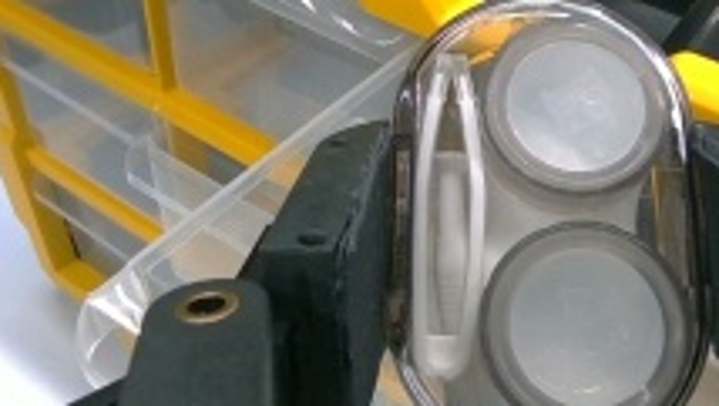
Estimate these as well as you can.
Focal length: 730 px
- How far does the camera sit from the pulled-out drawer located at (220, 236)?
1. 0.157 m
2. 0.317 m
3. 0.643 m
- 1.
- Tell me the distance between the camera and point (498, 105).
1. 0.101 m
2. 0.192 m
3. 0.053 m
- 1.
- Kindly provide the distance between the pulled-out drawer located at (220, 236) and point (48, 263).
1. 0.691 m
2. 0.100 m
3. 0.190 m
4. 0.362 m
- 4.
